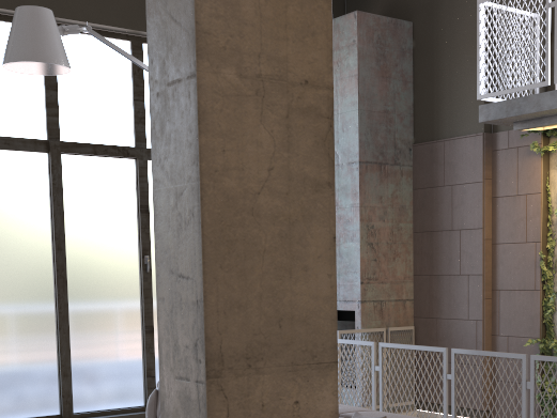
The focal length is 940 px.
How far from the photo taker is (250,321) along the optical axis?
3.10 m

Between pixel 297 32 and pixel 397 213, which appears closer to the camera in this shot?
pixel 297 32

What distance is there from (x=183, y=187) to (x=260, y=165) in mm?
260

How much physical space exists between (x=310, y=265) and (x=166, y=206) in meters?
0.52

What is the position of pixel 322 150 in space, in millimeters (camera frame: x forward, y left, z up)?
(3300, -153, 198)

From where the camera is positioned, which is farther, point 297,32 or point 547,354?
point 547,354

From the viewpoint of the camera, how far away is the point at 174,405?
3.17 m

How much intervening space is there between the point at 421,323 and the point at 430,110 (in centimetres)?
245

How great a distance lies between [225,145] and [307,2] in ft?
1.94

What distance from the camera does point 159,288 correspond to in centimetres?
327

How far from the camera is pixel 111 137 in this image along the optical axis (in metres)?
10.8

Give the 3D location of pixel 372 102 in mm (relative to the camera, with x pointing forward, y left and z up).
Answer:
(10914, -1073, 1193)

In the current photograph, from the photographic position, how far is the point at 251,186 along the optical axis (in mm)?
3137

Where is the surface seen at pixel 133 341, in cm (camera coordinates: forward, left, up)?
(1073, 164, -150)

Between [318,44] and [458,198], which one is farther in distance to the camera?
[458,198]

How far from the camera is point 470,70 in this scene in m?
10.5

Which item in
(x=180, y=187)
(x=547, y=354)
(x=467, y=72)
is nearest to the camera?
(x=180, y=187)

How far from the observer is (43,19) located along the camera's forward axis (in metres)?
6.70

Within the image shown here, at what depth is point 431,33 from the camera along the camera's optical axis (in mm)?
11026

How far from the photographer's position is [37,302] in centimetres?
1019

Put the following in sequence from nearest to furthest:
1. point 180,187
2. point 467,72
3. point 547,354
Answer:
1. point 180,187
2. point 547,354
3. point 467,72

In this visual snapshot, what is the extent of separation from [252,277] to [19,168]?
7575mm

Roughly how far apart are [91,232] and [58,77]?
163cm
